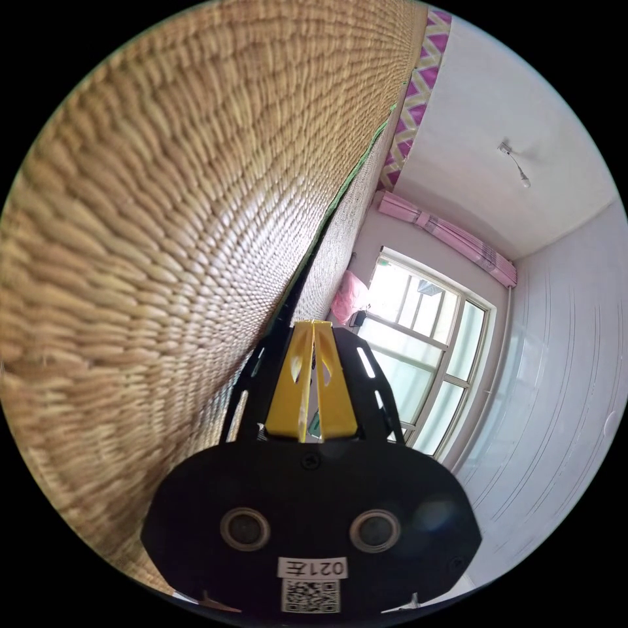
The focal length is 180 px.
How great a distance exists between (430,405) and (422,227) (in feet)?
6.628

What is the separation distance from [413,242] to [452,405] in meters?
2.016

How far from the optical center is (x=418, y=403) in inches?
71.90

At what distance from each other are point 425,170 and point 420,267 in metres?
1.136

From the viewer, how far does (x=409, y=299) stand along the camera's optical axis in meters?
1.846

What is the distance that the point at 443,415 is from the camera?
178.5 centimetres

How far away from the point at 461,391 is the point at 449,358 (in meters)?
0.516

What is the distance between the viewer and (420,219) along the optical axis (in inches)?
64.25

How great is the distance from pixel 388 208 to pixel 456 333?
156.5cm

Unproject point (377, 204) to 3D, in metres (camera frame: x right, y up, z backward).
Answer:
(0.655, 1.216, -1.666)

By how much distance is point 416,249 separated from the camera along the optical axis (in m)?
1.716

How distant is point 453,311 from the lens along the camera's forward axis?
1.733 metres

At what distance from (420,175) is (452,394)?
2561mm

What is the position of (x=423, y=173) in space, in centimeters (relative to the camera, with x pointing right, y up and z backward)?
(118.3, 160.5, -142.7)

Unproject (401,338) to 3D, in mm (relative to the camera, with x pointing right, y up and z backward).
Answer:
(938, -209, -1890)

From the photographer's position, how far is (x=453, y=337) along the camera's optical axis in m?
1.741

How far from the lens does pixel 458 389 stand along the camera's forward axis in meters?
1.761

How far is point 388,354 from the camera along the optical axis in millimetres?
1902
